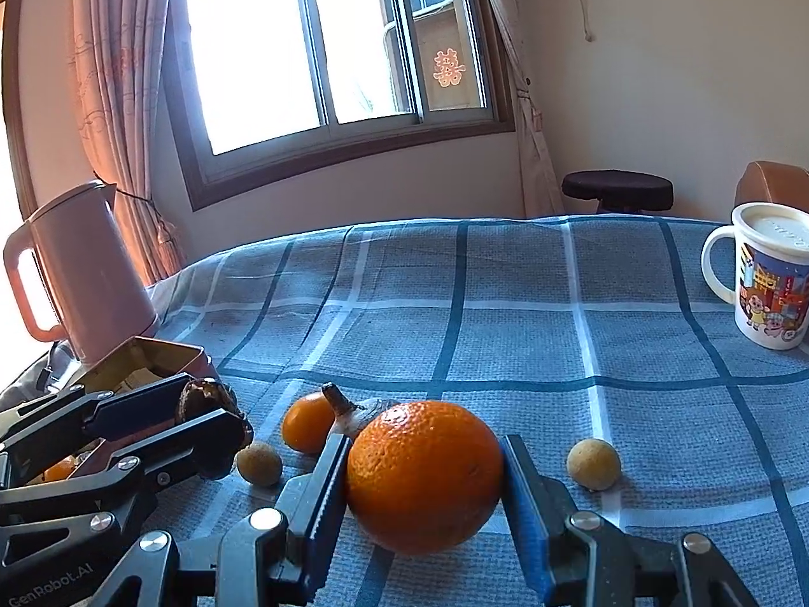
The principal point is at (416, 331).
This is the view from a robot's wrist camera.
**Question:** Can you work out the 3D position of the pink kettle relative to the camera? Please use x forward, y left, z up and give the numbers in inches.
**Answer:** (14.3, 15.7, 2.0)

